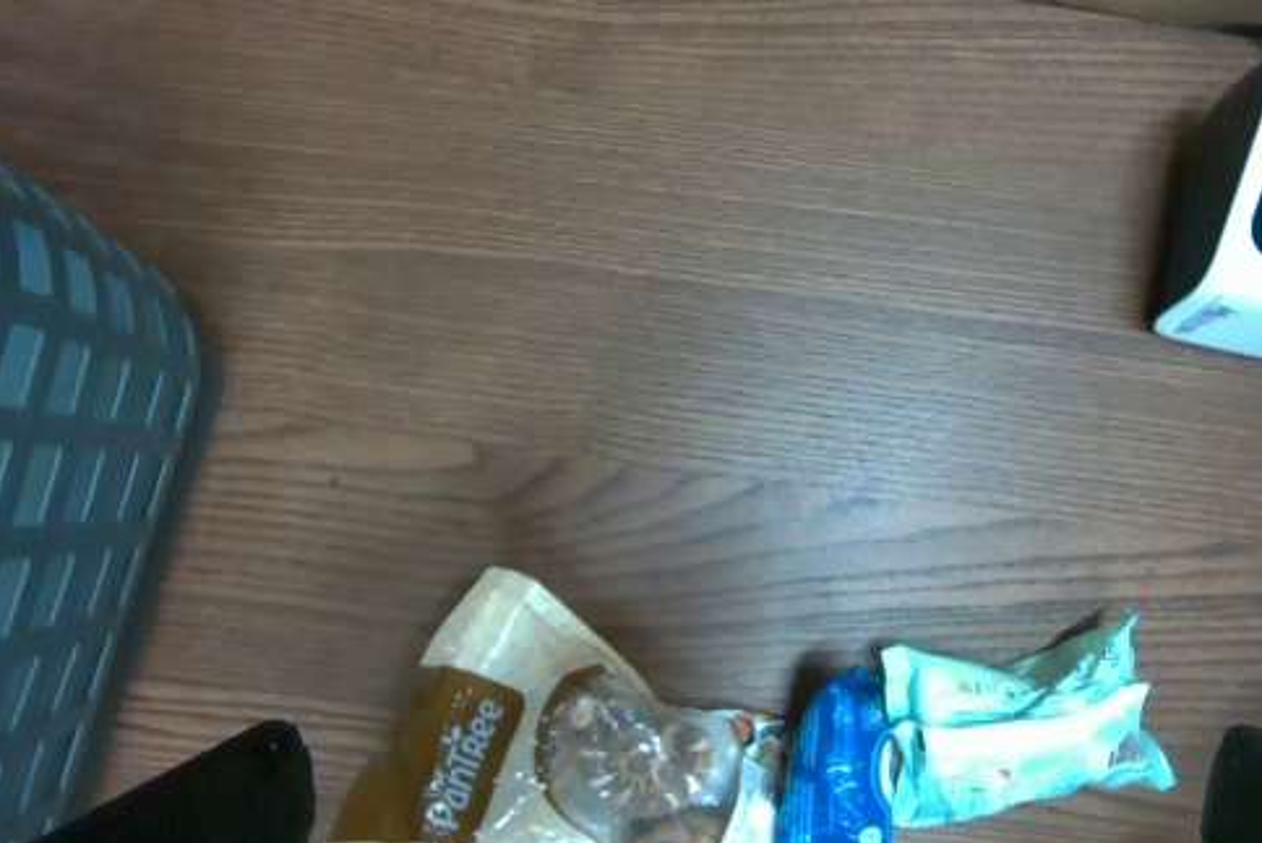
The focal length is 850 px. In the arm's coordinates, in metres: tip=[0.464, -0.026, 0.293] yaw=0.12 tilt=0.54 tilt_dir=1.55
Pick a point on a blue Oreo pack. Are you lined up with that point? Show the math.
Blue Oreo pack: at (833, 818)
Where the gripper would land: (688, 594)
Offset right in the image ≈ 0.061 m
Offset up in the image ≈ -0.089 m
Image right, in the arm's axes = (cos(yaw), sin(yaw)) = (cos(0.12), sin(0.12)) = (0.993, 0.120)
Image up, in the arm's axes = (-sin(yaw), cos(yaw)) = (-0.120, 0.993)
Move = offset right · image right + offset up · image up = 0.061 · (0.993, 0.120) + (-0.089) · (-0.120, 0.993) = (0.071, -0.081) m
Target = tip + move = (0.464, -0.026) + (0.071, -0.081) = (0.535, -0.107) m
Length of the move = √(0.071² + (-0.081)²) = 0.108 m
Lined up (within 0.02 m)? 0.108 ≥ 0.02, so no
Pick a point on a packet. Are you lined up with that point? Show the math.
Packet: at (984, 768)
Where the gripper would land: (688, 594)
Offset right in the image ≈ 0.128 m
Offset up in the image ≈ -0.070 m
Image right, in the arm's axes = (cos(yaw), sin(yaw)) = (cos(0.12), sin(0.12)) = (0.993, 0.120)
Image up, in the arm's axes = (-sin(yaw), cos(yaw)) = (-0.120, 0.993)
Move = offset right · image right + offset up · image up = 0.128 · (0.993, 0.120) + (-0.070) · (-0.120, 0.993) = (0.136, -0.054) m
Target = tip + move = (0.464, -0.026) + (0.136, -0.054) = (0.600, -0.080) m
Length of the move = √(0.136² + (-0.054)²) = 0.146 m
Lined up (within 0.02 m)? 0.146 ≥ 0.02, so no
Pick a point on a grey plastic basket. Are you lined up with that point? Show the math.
Grey plastic basket: at (61, 382)
Where the gripper would land: (688, 594)
Offset right in the image ≈ -0.208 m
Offset up in the image ≈ 0.074 m
Image right, in the arm's axes = (cos(yaw), sin(yaw)) = (cos(0.12), sin(0.12)) = (0.993, 0.120)
Image up, in the arm's axes = (-sin(yaw), cos(yaw)) = (-0.120, 0.993)
Move = offset right · image right + offset up · image up = -0.208 · (0.993, 0.120) + 0.074 · (-0.120, 0.993) = (-0.215, 0.049) m
Target = tip + move = (0.464, -0.026) + (-0.215, 0.049) = (0.249, 0.023) m
Length of the move = √((-0.215)² + 0.049²) = 0.221 m
Lined up (within 0.02 m)? 0.221 ≥ 0.02, so no
